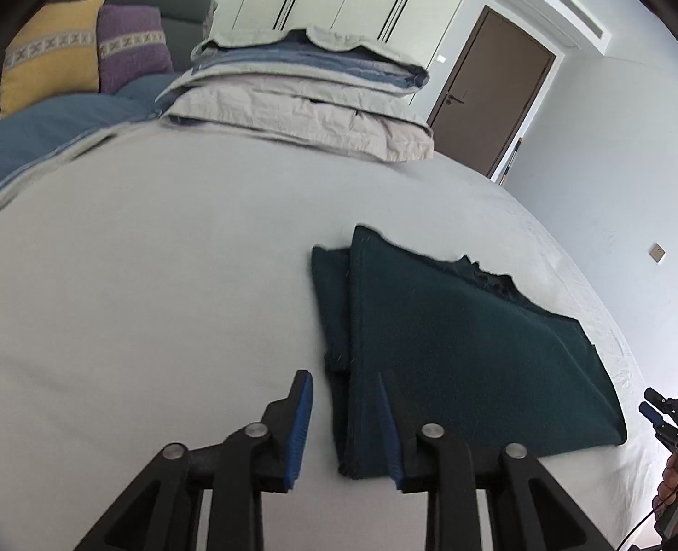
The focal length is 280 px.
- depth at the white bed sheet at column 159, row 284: 20 cm
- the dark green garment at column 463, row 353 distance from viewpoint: 24 cm
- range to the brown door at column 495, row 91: 200 cm
